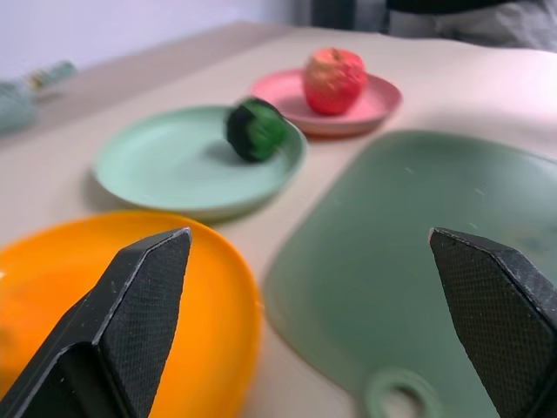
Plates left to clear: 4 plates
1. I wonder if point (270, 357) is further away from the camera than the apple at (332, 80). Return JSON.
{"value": false}
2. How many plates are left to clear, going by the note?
4 plates
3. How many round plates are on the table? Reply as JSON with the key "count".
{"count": 3}
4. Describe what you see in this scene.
A pale table holds an orange plate, a light green plate and a pink plate, along with a dark green mat or board. A dark green object sits on the light green plate, and a red apple sits on the pink one. The black fingers of a gripper reach in from the lower left and right.
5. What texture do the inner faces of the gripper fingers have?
A fine, bumpy grid texture
